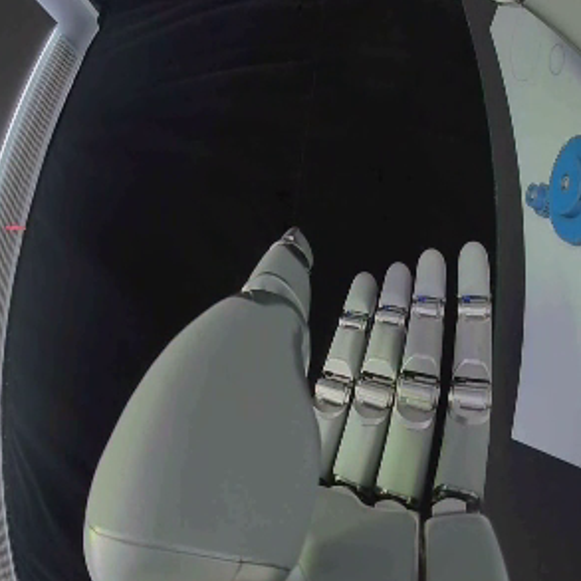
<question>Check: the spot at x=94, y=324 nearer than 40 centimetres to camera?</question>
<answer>Nope</answer>
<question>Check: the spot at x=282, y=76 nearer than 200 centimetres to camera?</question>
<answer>Yep</answer>
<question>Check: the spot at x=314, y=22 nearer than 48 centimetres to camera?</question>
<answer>Nope</answer>
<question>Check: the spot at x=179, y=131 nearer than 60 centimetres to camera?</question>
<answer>Nope</answer>
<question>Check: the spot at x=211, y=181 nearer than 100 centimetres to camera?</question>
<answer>Yep</answer>
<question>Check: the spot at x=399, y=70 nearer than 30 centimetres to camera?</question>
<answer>Nope</answer>
